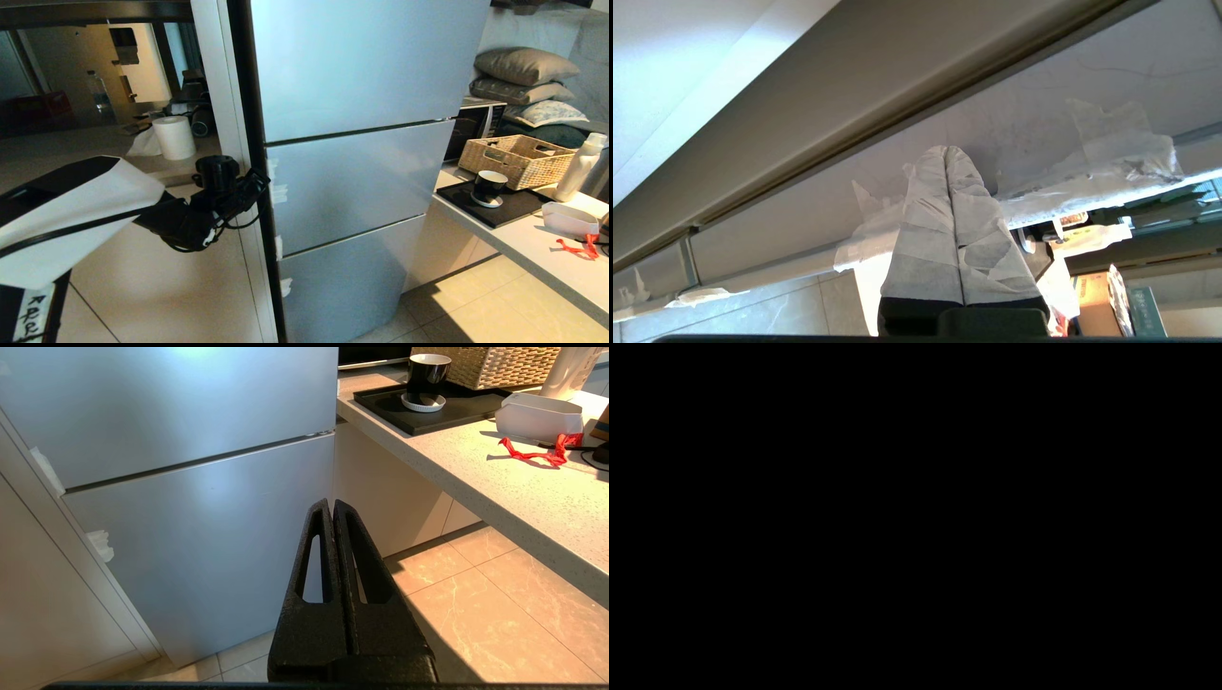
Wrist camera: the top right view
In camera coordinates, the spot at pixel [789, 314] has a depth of 114.3 centimetres.
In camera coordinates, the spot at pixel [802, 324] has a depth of 116.7 centimetres.
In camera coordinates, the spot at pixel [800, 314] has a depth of 117.6 centimetres.
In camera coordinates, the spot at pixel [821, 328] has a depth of 118.6 centimetres.
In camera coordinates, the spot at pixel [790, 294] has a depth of 117.3 centimetres.
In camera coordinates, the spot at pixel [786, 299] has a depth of 115.2 centimetres.
